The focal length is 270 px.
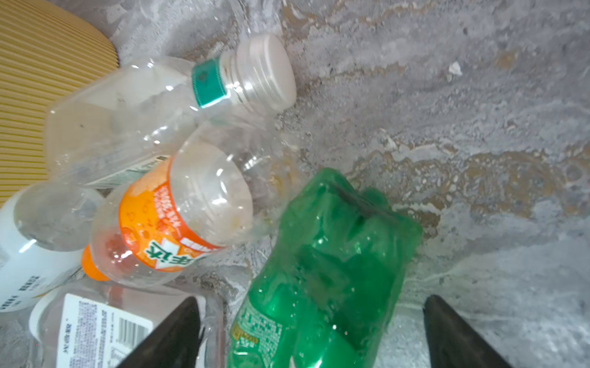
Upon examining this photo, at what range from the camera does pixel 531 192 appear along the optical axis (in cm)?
10.8

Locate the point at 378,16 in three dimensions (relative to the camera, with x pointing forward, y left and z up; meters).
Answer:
(0.143, -0.048, 0.091)

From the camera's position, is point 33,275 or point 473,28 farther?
point 33,275

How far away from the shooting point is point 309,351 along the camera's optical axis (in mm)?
110

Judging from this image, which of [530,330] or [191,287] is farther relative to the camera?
[191,287]

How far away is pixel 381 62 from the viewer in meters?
0.142

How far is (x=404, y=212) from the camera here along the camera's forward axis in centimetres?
13.4

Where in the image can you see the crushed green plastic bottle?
(331, 254)

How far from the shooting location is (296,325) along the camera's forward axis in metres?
0.119

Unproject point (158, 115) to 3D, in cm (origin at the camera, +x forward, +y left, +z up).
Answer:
(15.5, 7.7, 3.7)

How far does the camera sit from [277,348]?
13.0 centimetres

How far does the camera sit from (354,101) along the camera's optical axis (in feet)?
0.489

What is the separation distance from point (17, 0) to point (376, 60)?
0.955 feet

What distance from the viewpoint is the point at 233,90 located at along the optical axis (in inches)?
5.61

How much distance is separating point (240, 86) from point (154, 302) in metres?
0.130

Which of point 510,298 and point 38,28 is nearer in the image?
point 510,298

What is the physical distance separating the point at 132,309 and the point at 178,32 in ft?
0.655

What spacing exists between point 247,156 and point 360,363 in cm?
9.8
